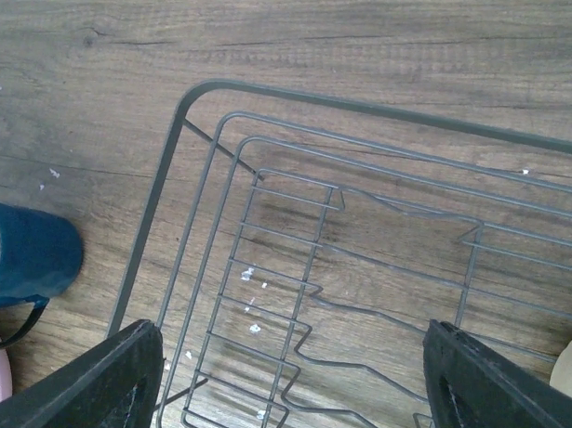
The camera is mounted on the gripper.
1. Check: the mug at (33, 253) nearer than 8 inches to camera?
no
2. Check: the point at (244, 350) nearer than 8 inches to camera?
no
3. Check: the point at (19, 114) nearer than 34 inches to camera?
yes
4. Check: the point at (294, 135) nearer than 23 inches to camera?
yes
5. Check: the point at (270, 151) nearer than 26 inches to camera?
yes
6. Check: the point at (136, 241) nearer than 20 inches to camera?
yes
